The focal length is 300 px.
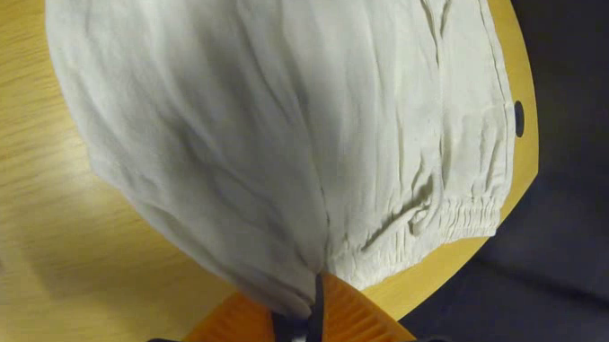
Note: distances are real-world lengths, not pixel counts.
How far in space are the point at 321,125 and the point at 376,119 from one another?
3.8 centimetres

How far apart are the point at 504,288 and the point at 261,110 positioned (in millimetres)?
574

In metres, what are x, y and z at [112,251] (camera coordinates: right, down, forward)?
(-0.080, 0.041, 0.098)

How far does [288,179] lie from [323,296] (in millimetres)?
62

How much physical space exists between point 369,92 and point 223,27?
8.9 centimetres

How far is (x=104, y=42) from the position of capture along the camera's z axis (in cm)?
8.4

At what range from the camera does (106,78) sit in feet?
0.287

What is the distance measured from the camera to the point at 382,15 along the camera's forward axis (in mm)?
157

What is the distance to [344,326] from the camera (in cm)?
9.1

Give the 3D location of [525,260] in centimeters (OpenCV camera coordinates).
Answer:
(43.8, 21.5, 42.3)

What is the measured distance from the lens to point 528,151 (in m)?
0.393

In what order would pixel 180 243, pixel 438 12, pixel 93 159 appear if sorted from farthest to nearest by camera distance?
pixel 438 12, pixel 180 243, pixel 93 159

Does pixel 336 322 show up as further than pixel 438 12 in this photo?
No

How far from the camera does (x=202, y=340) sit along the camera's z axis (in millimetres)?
78

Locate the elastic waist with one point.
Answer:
[437,213]

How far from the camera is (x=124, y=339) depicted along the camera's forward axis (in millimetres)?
100

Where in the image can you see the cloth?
(258,68)

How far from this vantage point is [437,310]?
46.0cm

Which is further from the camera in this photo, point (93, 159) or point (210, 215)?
point (210, 215)
